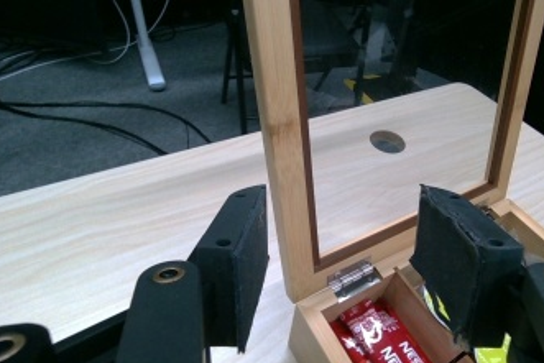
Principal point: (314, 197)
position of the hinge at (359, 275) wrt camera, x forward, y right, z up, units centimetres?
[25.7, 3.2, -5.6]
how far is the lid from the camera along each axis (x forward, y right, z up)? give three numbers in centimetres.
[23.4, 6.3, 7.0]
